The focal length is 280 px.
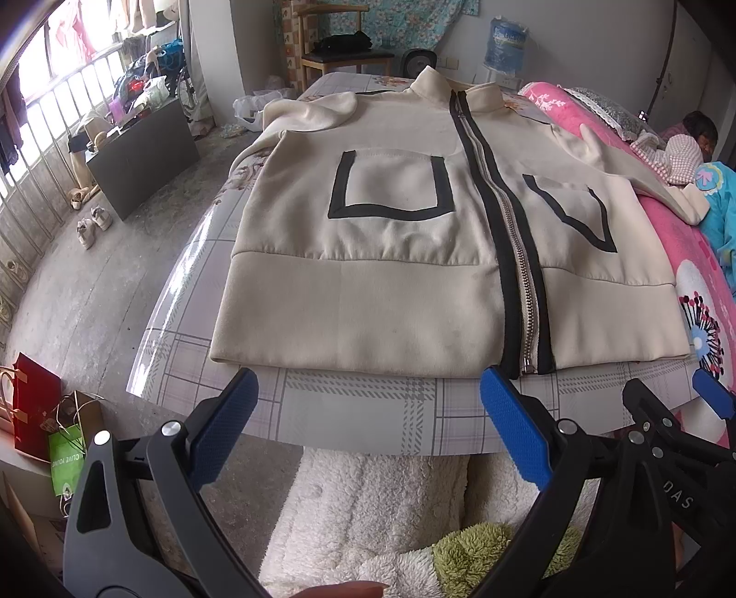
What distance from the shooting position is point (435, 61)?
1.309 m

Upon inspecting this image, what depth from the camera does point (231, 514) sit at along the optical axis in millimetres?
451

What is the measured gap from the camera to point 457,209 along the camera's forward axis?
0.771ft

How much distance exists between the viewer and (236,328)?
0.181 metres

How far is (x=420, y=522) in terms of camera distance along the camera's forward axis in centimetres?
15.1

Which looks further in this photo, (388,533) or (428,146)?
(428,146)

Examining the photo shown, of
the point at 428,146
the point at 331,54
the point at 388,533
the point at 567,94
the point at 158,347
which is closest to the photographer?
the point at 388,533

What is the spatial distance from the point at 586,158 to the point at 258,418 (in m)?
0.565

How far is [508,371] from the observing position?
174mm

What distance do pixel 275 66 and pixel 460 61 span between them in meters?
1.272

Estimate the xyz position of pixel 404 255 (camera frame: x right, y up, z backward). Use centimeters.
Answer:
(2.7, 3.0, -22.1)

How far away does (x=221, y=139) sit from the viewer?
4.353 ft

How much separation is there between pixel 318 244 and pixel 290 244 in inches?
0.91

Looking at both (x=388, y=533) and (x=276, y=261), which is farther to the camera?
(x=276, y=261)

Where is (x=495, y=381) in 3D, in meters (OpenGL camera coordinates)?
(0.048, -0.034, -0.098)

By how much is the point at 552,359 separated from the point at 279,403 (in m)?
0.196

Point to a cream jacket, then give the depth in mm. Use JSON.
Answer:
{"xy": [414, 239], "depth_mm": 226}

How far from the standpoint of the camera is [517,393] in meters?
0.085
